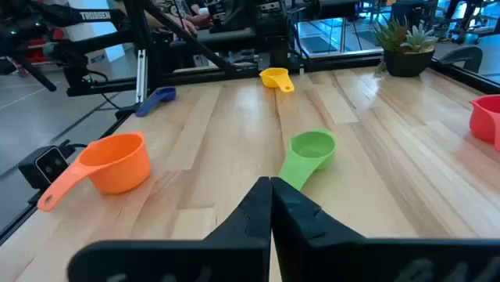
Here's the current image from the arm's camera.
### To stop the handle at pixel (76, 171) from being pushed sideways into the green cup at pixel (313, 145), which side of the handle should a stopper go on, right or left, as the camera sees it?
right

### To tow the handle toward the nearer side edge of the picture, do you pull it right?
no

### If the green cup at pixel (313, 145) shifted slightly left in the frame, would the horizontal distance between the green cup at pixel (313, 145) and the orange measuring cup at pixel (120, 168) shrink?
yes

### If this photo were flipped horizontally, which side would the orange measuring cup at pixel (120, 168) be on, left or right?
right

